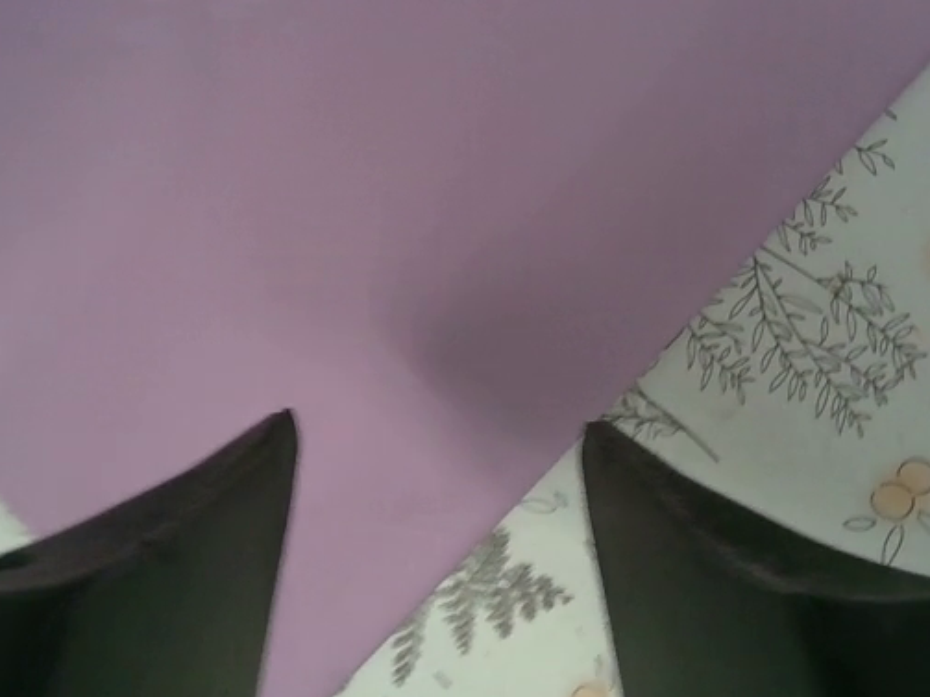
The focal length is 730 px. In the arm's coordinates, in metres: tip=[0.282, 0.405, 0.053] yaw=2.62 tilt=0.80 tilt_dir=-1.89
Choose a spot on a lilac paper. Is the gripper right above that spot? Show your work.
Lilac paper: at (206, 163)
Spot straight below the gripper: (468, 403)
Gap right in the picture ≈ -0.068 m
Gap up in the picture ≈ 0.061 m
Picture right, in the arm's axes = (cos(yaw), sin(yaw)) = (cos(2.62), sin(2.62)) = (-0.867, 0.498)
Picture up, in the arm's axes = (-sin(yaw), cos(yaw)) = (-0.498, -0.867)
Move = gap right · picture right + gap up · picture up = -0.068 · (-0.867, 0.498) + 0.061 · (-0.498, -0.867) = (0.029, -0.087) m
Target = tip + move = (0.282, 0.405) + (0.029, -0.087) = (0.311, 0.318) m
Length of the move = √(0.029² + (-0.087)²) = 0.092 m
Lined up (within 0.02 m)? 0.092 ≥ 0.02, so no
